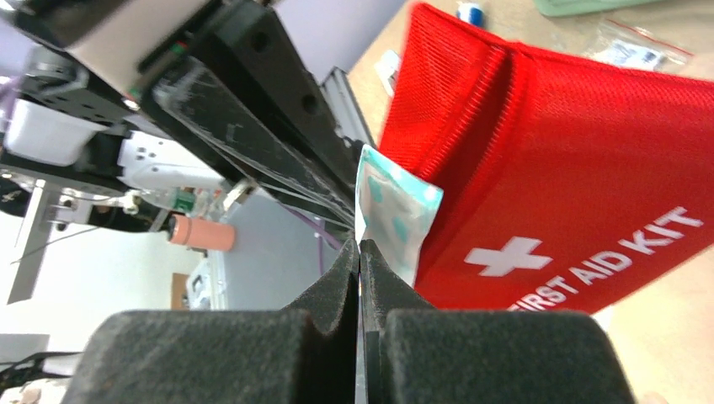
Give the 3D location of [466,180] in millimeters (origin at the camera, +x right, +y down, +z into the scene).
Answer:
(33, -9, 119)

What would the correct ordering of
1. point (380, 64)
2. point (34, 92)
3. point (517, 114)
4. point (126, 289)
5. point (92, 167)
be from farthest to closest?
point (126, 289)
point (380, 64)
point (92, 167)
point (34, 92)
point (517, 114)

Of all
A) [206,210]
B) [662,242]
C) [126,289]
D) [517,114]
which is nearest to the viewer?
[517,114]

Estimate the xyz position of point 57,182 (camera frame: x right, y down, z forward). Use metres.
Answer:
(-0.347, -0.029, 0.409)

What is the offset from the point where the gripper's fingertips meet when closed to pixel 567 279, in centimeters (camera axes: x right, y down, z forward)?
(9.2, 1.6, 1.1)

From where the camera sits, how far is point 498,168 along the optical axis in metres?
0.110

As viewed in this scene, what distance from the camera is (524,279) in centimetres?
16.5

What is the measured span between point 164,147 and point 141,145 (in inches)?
1.00

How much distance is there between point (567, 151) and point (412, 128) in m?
0.046

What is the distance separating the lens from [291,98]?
0.512 ft

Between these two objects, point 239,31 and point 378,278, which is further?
point 239,31

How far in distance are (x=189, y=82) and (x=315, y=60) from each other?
58.9cm

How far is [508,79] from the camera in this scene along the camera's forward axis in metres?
0.097

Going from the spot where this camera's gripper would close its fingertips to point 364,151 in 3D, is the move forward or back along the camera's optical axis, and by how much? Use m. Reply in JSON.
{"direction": "back", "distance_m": 0.024}

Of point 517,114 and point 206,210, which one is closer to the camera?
point 517,114

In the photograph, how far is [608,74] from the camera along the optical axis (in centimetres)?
9.9

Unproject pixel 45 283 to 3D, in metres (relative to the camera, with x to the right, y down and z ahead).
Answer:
(-2.128, 0.502, 2.417)

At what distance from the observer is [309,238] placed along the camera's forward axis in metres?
0.640

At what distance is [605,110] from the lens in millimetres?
97

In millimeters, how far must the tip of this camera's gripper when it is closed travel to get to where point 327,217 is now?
59

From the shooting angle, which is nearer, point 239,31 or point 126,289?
point 239,31

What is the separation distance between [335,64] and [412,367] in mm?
723

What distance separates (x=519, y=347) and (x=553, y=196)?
10.1 centimetres

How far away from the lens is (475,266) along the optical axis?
0.157 m

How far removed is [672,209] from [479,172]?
6.5 cm

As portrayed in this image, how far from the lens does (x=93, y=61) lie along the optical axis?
131mm

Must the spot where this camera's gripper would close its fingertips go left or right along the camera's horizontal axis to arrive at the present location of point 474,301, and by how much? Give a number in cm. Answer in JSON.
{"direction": "right", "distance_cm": 5.8}
